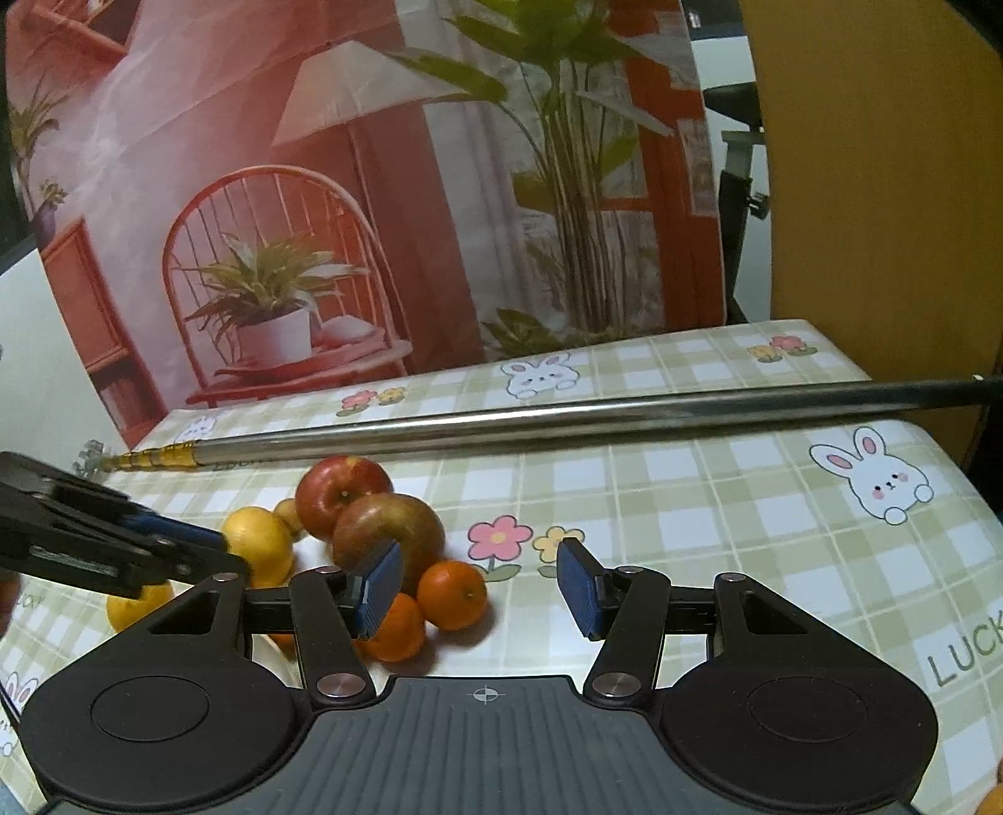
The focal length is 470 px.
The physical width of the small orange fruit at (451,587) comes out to 36 millimetres.
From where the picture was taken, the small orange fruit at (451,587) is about 230 millimetres away.
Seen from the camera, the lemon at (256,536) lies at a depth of 270 millimetres.
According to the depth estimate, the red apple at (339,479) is 294 millimetres from the camera.
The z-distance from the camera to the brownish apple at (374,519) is 248 millimetres.
